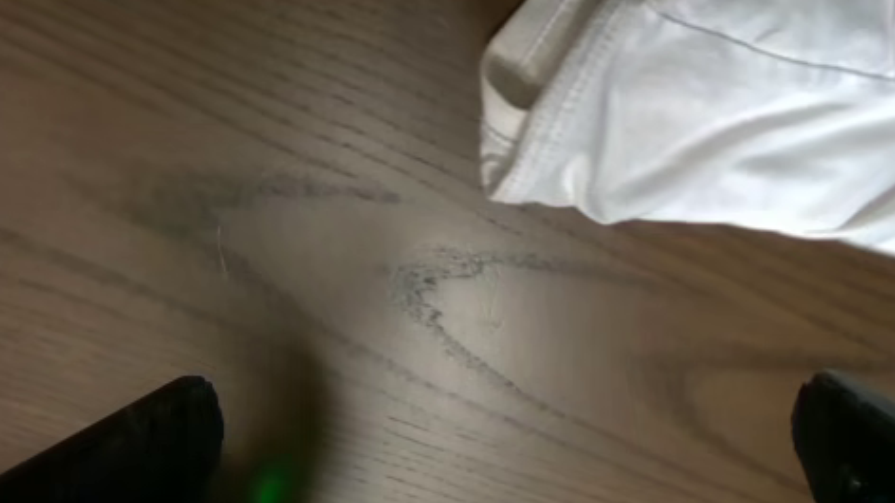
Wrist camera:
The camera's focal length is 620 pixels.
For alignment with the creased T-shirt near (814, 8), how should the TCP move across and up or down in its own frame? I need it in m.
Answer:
Right 0.094 m / up 0.039 m
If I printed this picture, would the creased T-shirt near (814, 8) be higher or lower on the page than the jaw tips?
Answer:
Higher
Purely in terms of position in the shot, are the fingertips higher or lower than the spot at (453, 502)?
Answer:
Higher
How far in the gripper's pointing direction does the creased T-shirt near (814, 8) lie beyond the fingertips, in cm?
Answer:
Around 12.2 cm
